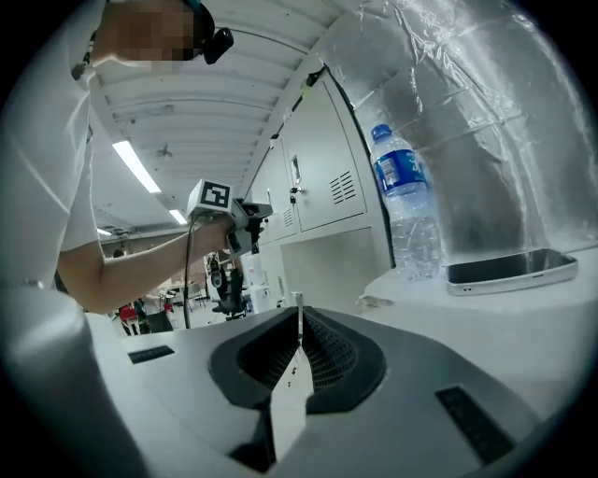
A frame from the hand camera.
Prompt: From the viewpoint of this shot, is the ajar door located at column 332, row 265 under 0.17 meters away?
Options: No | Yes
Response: No

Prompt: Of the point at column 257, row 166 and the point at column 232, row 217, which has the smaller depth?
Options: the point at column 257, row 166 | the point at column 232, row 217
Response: the point at column 232, row 217

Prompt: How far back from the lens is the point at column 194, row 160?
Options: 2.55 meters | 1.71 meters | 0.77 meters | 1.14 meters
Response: 1.71 meters

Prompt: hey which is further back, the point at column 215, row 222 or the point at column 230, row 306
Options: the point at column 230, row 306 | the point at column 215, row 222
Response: the point at column 230, row 306

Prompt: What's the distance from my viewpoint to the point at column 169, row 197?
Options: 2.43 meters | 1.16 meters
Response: 2.43 meters

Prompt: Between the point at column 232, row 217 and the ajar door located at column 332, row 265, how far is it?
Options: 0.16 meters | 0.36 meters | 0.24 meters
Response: 0.24 meters

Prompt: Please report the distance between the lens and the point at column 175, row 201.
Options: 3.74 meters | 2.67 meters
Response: 2.67 meters

